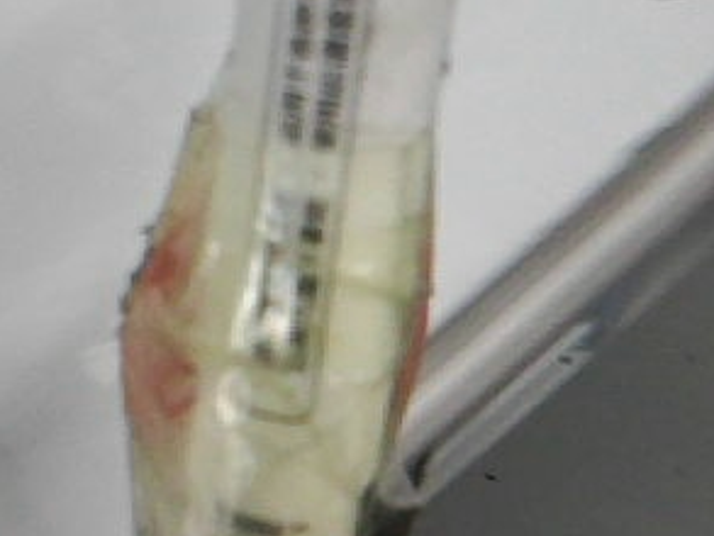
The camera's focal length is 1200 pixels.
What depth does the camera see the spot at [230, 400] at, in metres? The spot at [230, 400] sits about 0.081 m away.
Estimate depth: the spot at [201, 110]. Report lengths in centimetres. The spot at [201, 110] sits about 8.3 cm away.
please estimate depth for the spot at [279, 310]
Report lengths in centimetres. Estimated at 7.7 cm.
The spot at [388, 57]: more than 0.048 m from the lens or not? Yes
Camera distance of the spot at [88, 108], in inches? Its depth is about 6.4 in.
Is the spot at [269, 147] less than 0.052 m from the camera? No
